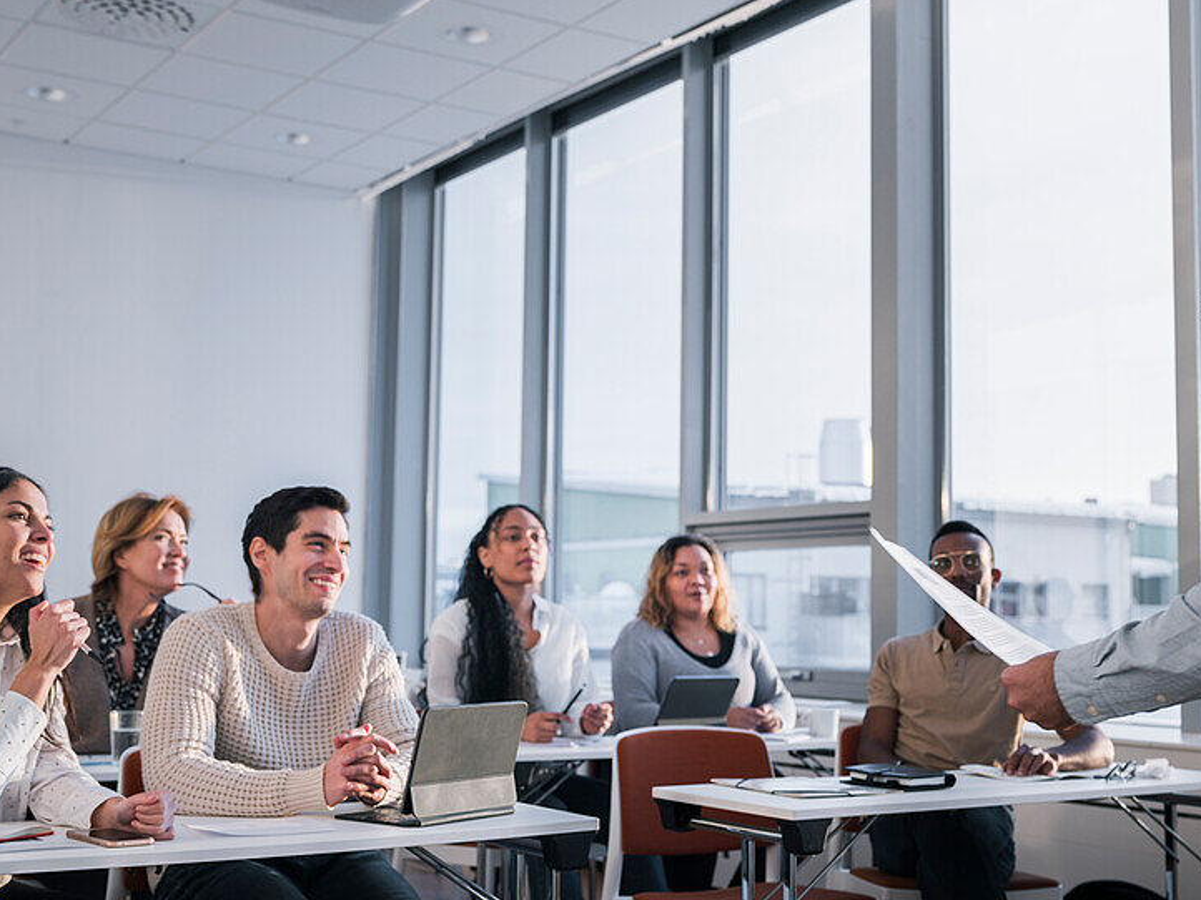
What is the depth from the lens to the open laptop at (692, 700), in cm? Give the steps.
Opposite edges: (660, 702), (733, 701)
Physical size across the line of sight: about 20.9 cm
Size in pixels = sqrt((733 - 660)^2 + (702 - 701)^2) = 73 px
Focal length: about 1570 px
Depth = focal length * physical size / size in pixels = 1570 * 20.9 / 73 = 449.5 cm
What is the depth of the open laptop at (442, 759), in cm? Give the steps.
Opposite edges: (339, 814), (516, 802)
Physical size across the line of sight: about 29.7 cm
Size in pixels = sqrt((516 - 339)^2 + (814 - 802)^2) = 177 px
Depth = focal length * physical size / size in pixels = 1570 * 29.7 / 177 = 263.4 cm
